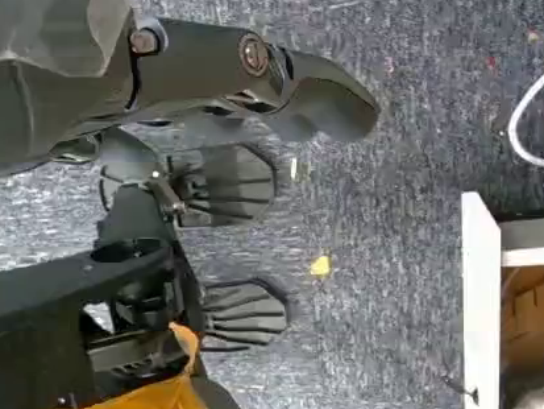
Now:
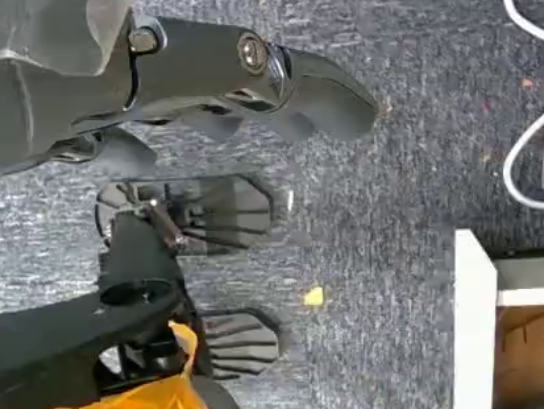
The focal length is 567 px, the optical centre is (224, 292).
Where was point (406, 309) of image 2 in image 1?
[413, 276]
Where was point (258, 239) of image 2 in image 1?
[263, 209]
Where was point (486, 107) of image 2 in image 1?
[491, 64]
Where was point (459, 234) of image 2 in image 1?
[464, 196]
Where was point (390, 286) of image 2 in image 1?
[397, 253]
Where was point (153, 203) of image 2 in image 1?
[155, 175]
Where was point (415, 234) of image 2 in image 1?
[421, 198]
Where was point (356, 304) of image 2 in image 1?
[363, 272]
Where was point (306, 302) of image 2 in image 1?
[312, 272]
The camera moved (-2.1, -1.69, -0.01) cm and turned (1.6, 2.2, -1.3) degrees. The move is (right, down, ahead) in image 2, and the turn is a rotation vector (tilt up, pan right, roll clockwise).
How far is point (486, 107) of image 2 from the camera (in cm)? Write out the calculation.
In image 1: (491, 64)
Lens distortion: small
With the camera's turn undone = (491, 64) rotated by (-1.6, -2.2, 1.3) degrees = (467, 92)
Parallax in x = 467 - 486 = -19 px
Pixels from centre = 467 - 224 = 243 px
Depth = (focal length * move right - pixels from centre * move ahead) / parallax = (567 * (-2.1) - 243 * (-0.01)) / (-19) = (-1190.7 - (-2.43)) / (-19) = -1188.27 / (-19) = 62.5 cm
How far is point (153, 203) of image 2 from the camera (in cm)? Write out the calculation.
In image 1: (155, 175)
Lens distortion: small
With the camera's turn undone = (155, 175) rotated by (-1.6, -2.2, 1.3) degrees = (136, 189)
Parallax in x = 136 - 153 = -17 px
Pixels from centre = 136 - 224 = -88 px
Depth = (focal length * move right - pixels from centre * move ahead) / parallax = (567 * (-2.1) - (-88) * (-0.01)) / (-17) = (-1190.7 - 0.88) / (-17) = -1191.58 / (-17) = 70.1 cm
